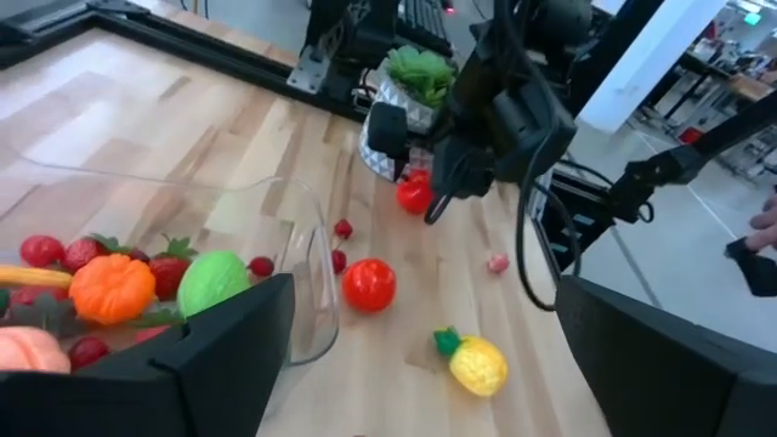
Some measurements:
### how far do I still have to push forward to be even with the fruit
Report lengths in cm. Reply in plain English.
Something like 40.3 centimetres.

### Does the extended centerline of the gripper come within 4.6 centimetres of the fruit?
no

